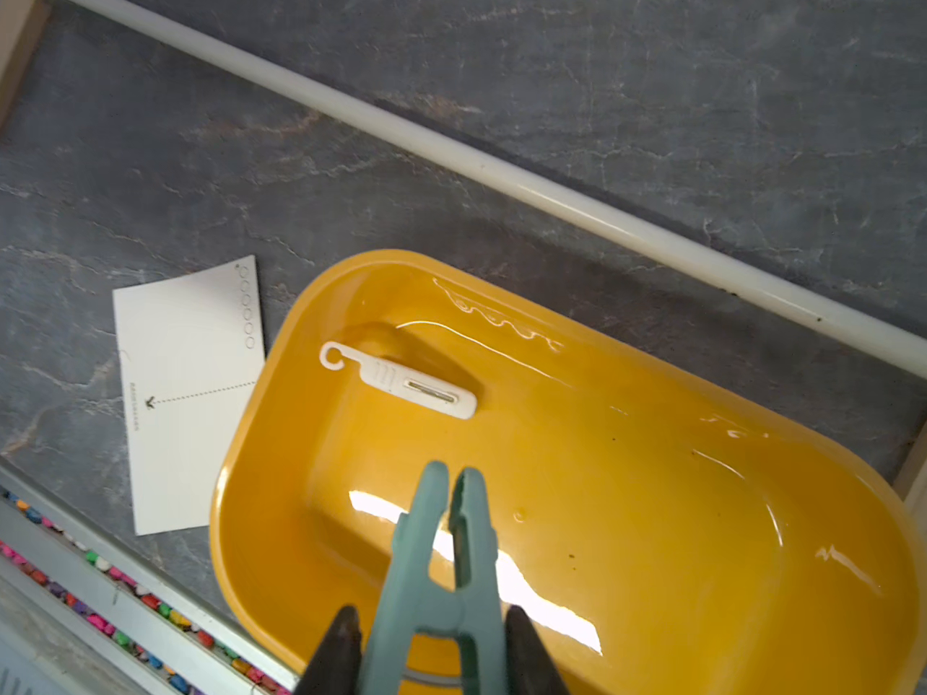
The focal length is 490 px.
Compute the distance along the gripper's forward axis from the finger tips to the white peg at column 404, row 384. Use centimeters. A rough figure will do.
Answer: About 14 centimeters.
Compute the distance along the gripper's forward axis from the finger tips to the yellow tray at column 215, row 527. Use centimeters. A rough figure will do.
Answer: About 9 centimeters.
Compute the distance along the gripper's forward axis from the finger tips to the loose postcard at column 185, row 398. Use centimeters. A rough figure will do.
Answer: About 19 centimeters.
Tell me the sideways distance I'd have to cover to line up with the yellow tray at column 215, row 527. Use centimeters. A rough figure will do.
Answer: Left 9 centimeters.
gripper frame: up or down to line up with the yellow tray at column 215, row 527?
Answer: Down.
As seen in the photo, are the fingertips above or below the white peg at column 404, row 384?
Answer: Below.
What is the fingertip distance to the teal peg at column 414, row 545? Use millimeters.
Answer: About 18 millimeters.
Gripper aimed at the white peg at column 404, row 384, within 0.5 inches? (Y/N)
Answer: N.
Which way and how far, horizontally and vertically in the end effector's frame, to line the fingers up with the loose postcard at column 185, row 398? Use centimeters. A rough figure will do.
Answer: Left 14 centimeters, down 6 centimeters.
